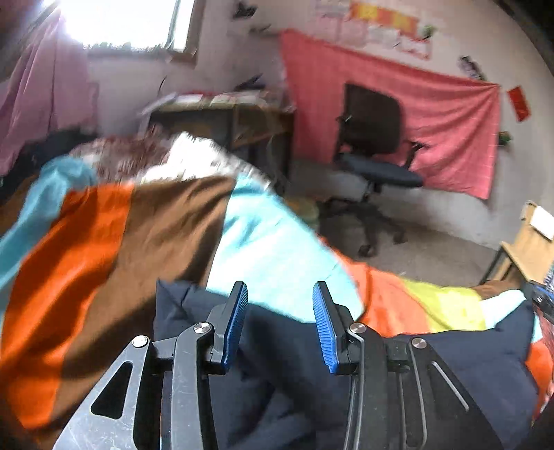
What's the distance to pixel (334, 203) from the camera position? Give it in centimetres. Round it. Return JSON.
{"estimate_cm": 160}

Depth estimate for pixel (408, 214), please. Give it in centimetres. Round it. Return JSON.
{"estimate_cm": 155}

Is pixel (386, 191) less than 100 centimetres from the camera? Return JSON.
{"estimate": false}

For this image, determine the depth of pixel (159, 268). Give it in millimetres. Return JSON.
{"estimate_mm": 215}

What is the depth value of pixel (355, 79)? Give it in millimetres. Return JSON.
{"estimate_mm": 1126}

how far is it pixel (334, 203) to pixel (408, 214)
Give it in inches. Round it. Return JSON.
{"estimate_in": 26}

